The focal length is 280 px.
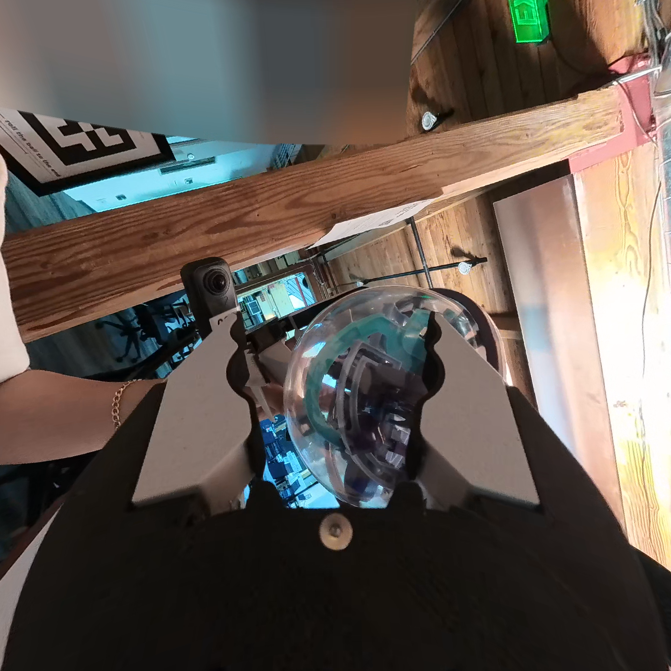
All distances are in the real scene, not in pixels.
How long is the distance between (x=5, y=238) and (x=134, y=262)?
200 mm

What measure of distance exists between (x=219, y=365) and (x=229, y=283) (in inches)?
8.38

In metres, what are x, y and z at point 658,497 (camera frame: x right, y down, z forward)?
(1.873, 0.938, 1.634)

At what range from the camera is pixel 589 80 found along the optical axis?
119.8 centimetres

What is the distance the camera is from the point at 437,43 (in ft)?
7.359

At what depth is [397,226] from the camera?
310.6 centimetres

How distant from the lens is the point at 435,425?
2.89 inches

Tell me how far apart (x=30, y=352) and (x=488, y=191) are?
3.506m

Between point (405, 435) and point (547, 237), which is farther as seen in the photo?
point (547, 237)

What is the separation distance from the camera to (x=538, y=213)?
131.6 cm

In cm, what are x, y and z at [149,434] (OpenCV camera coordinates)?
(-4.7, 2.5, 7.1)

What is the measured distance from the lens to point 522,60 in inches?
71.61

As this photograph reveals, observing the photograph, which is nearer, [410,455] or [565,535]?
[565,535]

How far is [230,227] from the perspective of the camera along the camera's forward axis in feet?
2.136

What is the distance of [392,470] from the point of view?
13.9 centimetres

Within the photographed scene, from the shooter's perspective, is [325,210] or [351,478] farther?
[325,210]

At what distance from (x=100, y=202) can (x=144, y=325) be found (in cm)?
262.1
